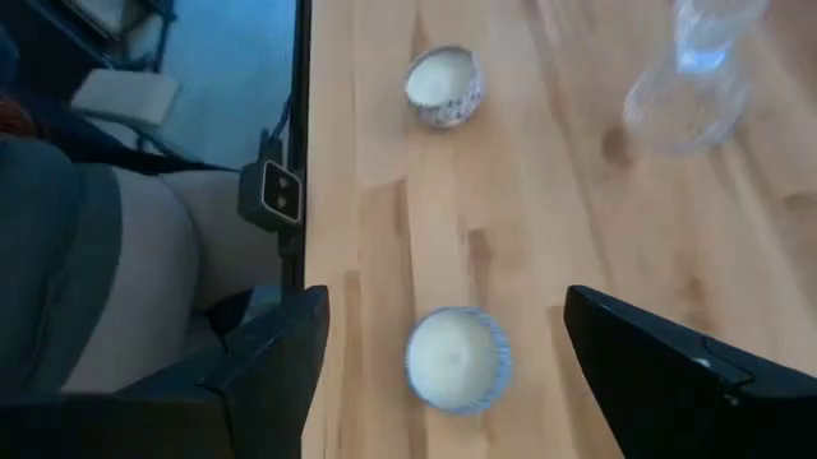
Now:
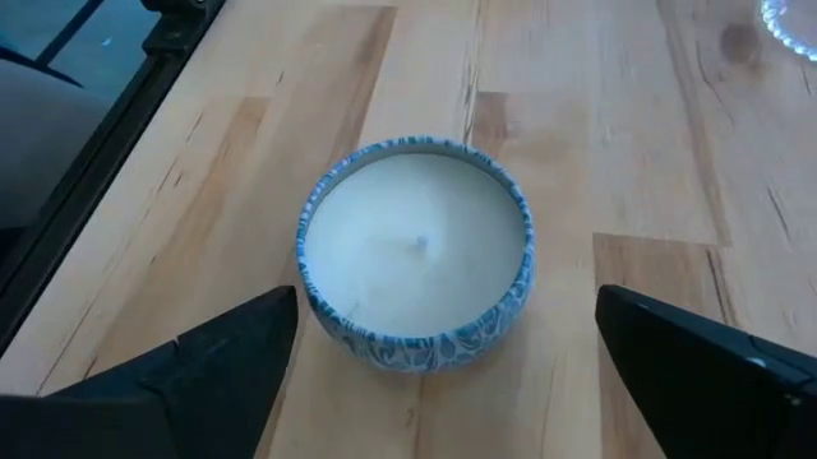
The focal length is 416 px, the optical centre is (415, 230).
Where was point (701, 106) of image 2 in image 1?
[595, 204]
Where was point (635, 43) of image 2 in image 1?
[550, 165]
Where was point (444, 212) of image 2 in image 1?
[463, 340]
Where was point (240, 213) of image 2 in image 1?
[370, 344]
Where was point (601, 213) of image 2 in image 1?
[548, 295]
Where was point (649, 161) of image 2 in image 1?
[569, 253]
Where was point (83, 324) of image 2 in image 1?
[325, 419]
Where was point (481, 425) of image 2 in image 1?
[512, 422]
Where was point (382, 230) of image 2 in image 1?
[439, 356]
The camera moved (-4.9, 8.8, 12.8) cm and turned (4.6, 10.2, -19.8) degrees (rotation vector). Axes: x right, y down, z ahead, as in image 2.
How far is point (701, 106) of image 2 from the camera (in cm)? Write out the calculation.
Match in image 1: (595, 204)
Lens distortion: small
Without the rotation = (595, 204) rotated by (-4.6, -10.2, 19.8) degrees = (507, 284)
Shift in x = 507 - 701 = -194 px
Pixels from centre = 507 - 415 = 92 px
Depth = (focal length * move right - pixels from centre * move ahead) / shift = (416 * (-4.9) - 92 * 12.8) / (-194) = (-2038.4 - 1177.6) / (-194) = -3216 / (-194) = 16.6 cm
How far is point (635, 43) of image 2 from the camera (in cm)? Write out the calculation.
Match in image 1: (550, 165)
Lens distortion: small
Without the rotation = (550, 165) rotated by (-4.6, -10.2, 19.8) degrees = (480, 235)
Shift in y = 235 - 43 = 192 px
Pixels from centre = 235 - 230 = 5 px
Depth = (focal length * move down - pixels from centre * move ahead) / shift = (416 * 8.8 - 5 * 12.8) / 192 = (3660.8 - 64) / 192 = 3596.8 / 192 = 18.7 cm
